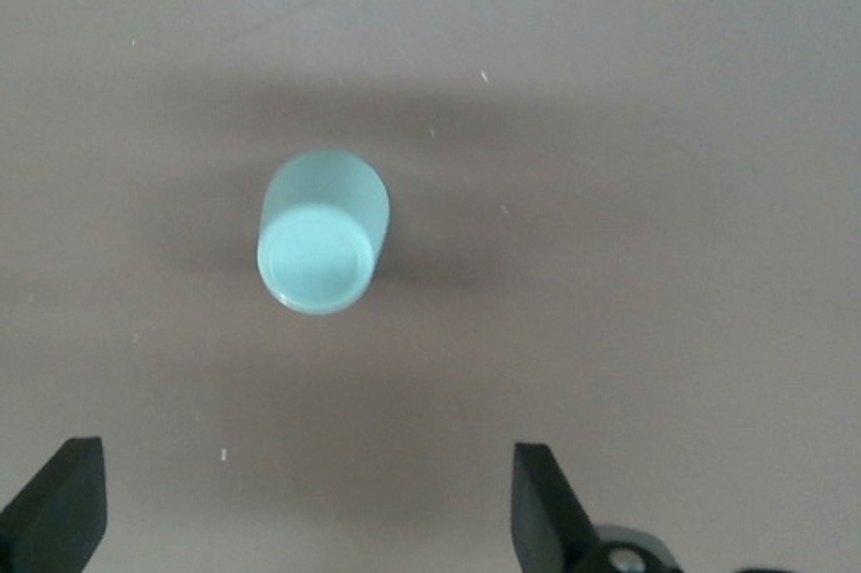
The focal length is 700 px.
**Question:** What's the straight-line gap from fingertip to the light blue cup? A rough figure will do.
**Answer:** From the fingertips, the distance to the light blue cup comes to 18 centimetres.

